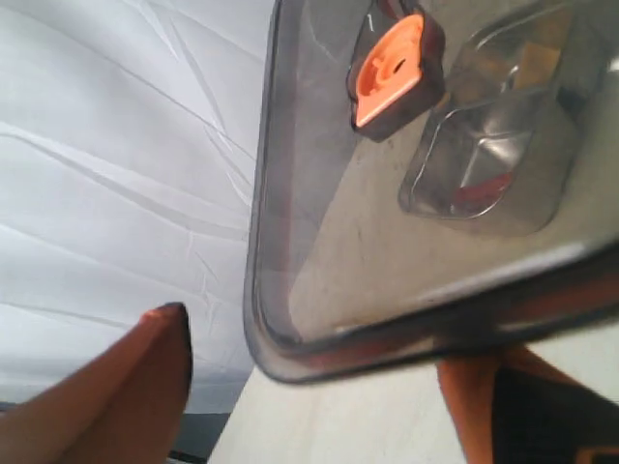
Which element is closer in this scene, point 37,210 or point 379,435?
point 379,435

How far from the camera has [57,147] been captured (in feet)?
2.26

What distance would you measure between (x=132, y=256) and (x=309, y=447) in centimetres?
38.5

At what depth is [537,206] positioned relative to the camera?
14.80 inches

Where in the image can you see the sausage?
[481, 187]

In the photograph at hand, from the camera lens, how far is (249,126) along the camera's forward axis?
80.1 centimetres

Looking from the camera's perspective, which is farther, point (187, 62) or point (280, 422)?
point (187, 62)

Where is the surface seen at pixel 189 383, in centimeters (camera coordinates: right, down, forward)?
(-2.8, 4.1, 11.3)

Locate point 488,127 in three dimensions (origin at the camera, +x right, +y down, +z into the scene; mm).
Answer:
(193, -89, 512)

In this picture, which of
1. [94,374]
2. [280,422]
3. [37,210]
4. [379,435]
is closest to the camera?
[94,374]

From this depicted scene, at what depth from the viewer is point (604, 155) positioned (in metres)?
0.38

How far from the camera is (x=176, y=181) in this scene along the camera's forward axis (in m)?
0.76

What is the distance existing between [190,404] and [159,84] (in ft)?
1.70

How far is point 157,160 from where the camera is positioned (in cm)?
74.6

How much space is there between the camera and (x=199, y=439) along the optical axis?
804 mm

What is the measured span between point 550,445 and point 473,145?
19.43 inches

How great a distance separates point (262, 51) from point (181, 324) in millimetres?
749

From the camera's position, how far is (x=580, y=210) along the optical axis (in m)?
0.37
